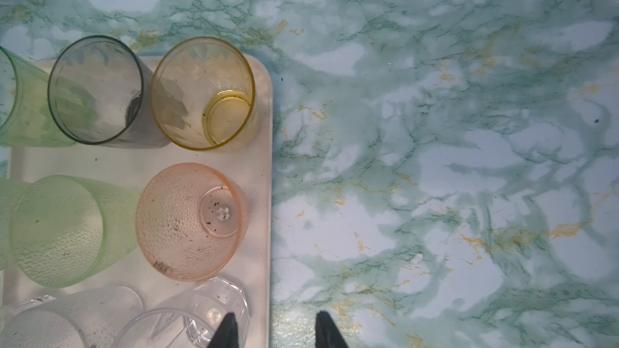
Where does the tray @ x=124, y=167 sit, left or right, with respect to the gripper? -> Left
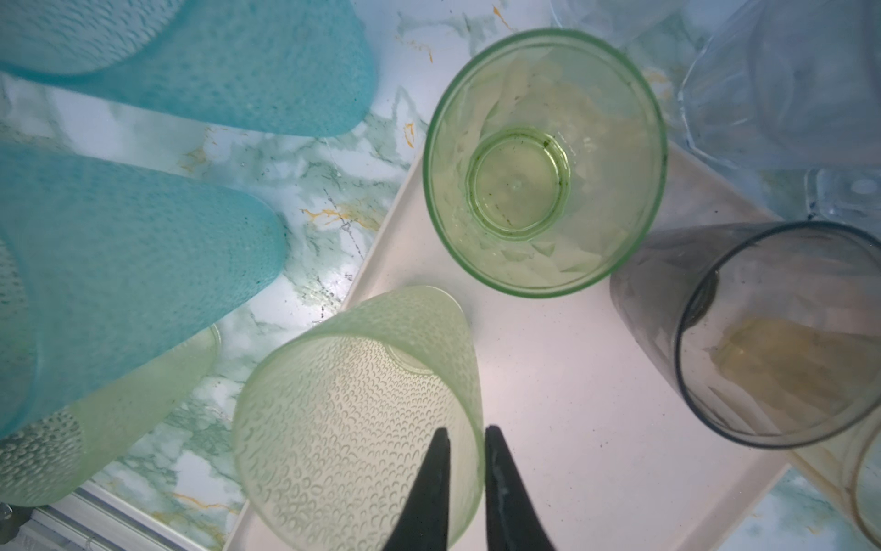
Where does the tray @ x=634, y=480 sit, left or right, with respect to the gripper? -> Right
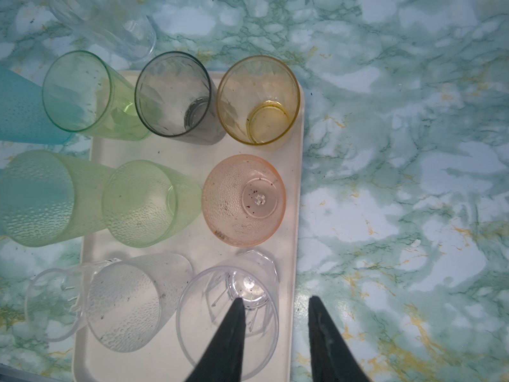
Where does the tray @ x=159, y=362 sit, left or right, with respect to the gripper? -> Left
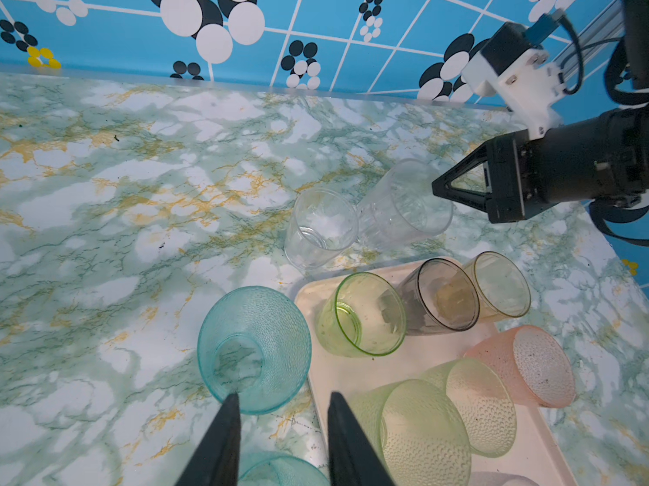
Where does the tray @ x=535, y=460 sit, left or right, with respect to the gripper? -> Right
